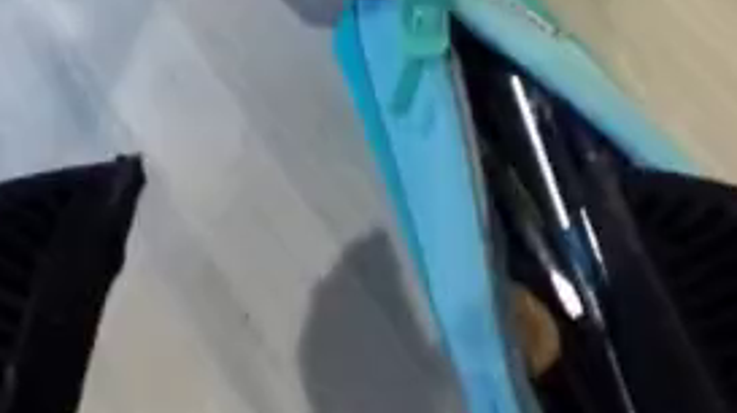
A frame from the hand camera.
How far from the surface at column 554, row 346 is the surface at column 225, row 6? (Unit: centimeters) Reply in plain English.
Going straight from the surface at column 225, row 6 to the surface at column 554, row 346 covers 20.0 centimeters.
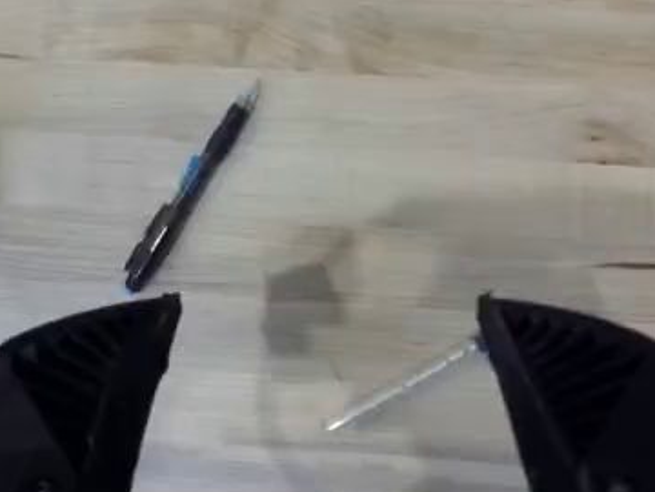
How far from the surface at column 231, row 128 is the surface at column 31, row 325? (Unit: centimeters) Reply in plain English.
Going straight from the surface at column 31, row 325 to the surface at column 231, row 128 covers 17.2 centimeters.
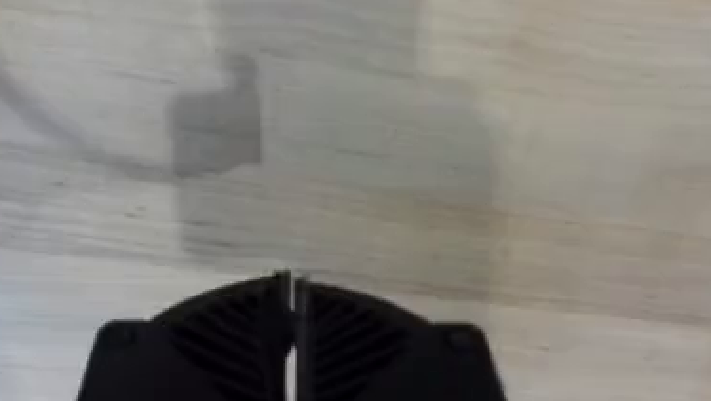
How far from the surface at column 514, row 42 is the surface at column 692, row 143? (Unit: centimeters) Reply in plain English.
Going straight from the surface at column 692, row 143 to the surface at column 514, row 42 covers 8.9 centimeters.
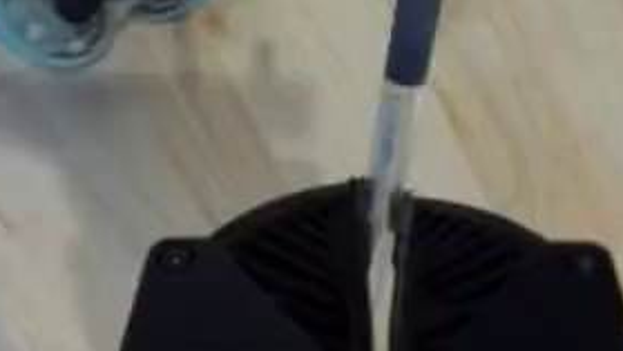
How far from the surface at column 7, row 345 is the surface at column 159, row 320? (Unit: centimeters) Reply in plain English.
Going straight from the surface at column 159, row 320 to the surface at column 7, row 345 covers 26.9 centimeters.
